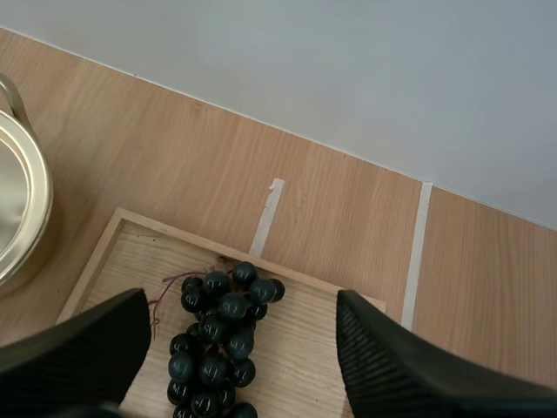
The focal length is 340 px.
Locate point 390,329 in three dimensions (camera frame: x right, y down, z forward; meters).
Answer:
(0.027, 0.029, 0.083)

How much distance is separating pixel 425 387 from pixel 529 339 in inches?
15.34

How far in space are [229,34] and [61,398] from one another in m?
0.279

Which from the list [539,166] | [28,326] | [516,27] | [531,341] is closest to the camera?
[516,27]

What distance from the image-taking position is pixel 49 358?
6.7cm

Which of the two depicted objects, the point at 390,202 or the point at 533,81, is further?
the point at 390,202

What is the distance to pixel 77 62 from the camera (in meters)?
0.365

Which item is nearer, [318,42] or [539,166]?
[318,42]

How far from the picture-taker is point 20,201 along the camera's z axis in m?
0.244

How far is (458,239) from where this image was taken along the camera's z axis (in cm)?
37.4

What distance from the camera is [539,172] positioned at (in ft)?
1.046

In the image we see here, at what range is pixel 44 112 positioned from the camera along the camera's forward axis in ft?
1.119

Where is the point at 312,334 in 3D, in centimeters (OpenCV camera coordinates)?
(2.9, 11.2, 30.8)

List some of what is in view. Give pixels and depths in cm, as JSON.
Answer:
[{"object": "tray", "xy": [296, 349], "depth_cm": 30.2}, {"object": "grapes", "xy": [218, 334], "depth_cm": 24.4}]

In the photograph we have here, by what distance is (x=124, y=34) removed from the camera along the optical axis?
12.42 inches

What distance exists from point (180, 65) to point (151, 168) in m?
0.106

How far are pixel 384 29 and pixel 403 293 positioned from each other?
0.244 metres

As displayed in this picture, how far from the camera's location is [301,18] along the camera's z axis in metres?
0.244
